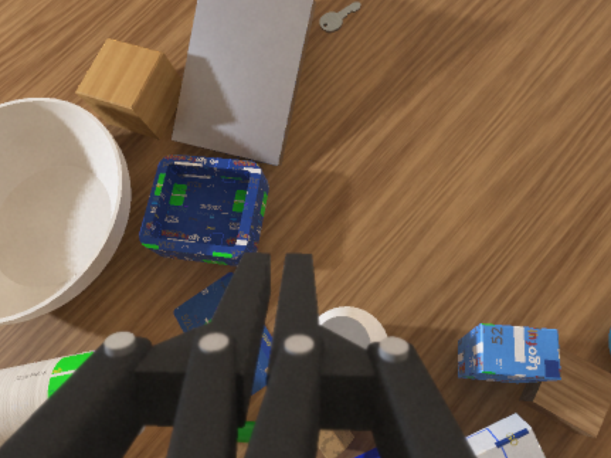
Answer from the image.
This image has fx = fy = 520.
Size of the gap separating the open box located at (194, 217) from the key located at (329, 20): 14.9 cm
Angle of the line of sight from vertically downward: 19 deg
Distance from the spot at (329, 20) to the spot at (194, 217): 21.5 cm
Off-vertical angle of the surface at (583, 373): 90 deg
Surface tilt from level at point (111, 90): 0 deg
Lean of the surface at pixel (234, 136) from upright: 65 deg
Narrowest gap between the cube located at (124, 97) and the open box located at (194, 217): 3.6 cm
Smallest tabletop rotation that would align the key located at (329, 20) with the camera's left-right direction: 33 deg
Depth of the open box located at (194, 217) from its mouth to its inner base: 2.1 cm
